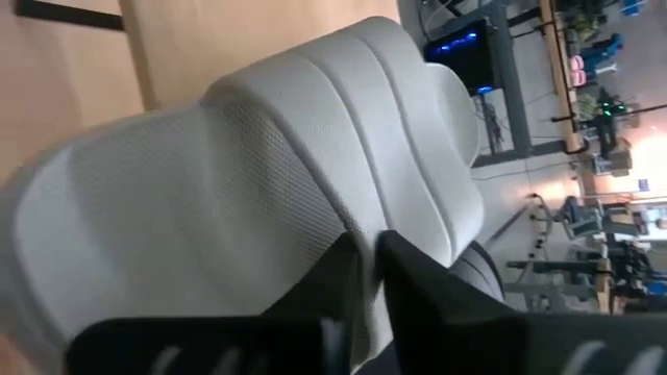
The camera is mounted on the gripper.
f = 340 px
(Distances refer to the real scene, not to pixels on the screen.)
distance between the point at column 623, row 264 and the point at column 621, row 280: 16 cm
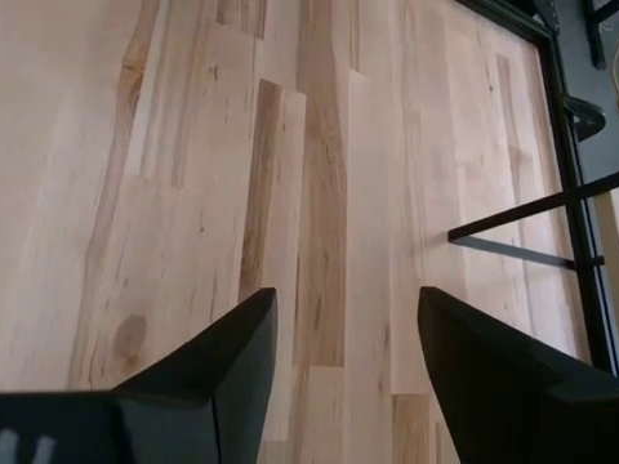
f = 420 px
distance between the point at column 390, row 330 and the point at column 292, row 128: 19 cm
